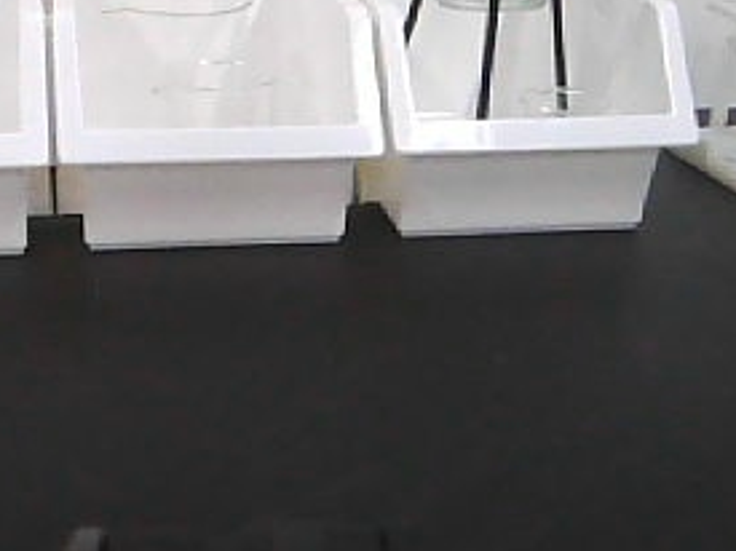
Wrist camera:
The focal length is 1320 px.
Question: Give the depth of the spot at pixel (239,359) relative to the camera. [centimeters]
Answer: 54.8cm.

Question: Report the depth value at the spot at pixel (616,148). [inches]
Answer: 26.3in.

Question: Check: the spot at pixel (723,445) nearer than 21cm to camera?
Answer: No.

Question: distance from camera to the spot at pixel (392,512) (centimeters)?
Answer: 45.2cm.

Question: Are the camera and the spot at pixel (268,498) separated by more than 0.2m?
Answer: Yes.

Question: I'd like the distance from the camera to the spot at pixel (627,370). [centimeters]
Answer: 56.6cm.

